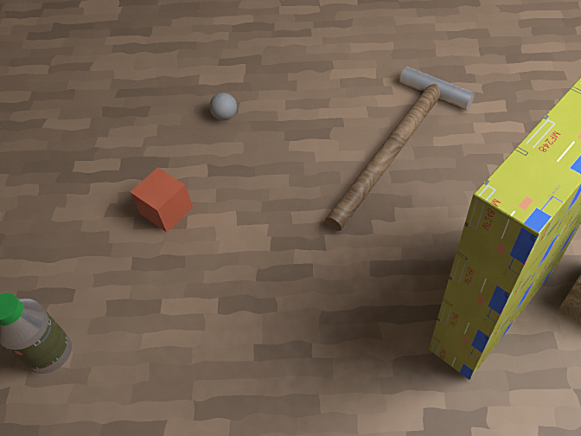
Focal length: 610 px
Question: closer to camera: the bottle at pixel (28, 333) or the hammer at pixel (398, 138)? Tell me briefly.
Answer: The bottle is closer.

Question: What's the as-the-crow-flies distance from pixel (159, 197) to the bottle at pixel (28, 333)? Tell me briefly.
Answer: That's roughly 22.2 centimetres.

Question: Which has more distance from the camera: pixel (77, 37) or the block at pixel (162, 199)? Tell me briefly.
Answer: The farther one is pixel (77, 37).

Question: Which one is less deep in the scene, pixel (162, 138) or pixel (580, 233)? Tell me briefly.
Answer: Pixel (580, 233) is nearer the lens.

Question: distance camera pixel (159, 197)
Tell me briefly.
Answer: It's 77.6 centimetres away.

Question: Tell me the distance from the viewpoint to pixel (160, 258). Tell me briefly.
Answer: Roughly 78.3 centimetres from the viewpoint.

Question: is pixel (347, 218) closer than 40 centimetres to the camera
Answer yes or no.
Answer: No.

